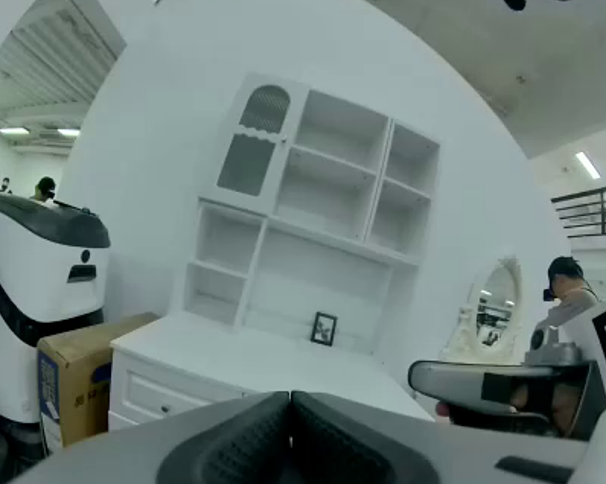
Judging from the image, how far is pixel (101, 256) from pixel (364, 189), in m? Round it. About 1.31 m
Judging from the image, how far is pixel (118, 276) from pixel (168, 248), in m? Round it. About 0.37 m
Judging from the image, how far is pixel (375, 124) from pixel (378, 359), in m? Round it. About 1.27 m
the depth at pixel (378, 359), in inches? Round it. About 43 in
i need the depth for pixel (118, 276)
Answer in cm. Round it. About 110 cm
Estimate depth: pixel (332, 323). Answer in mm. About 1189 mm
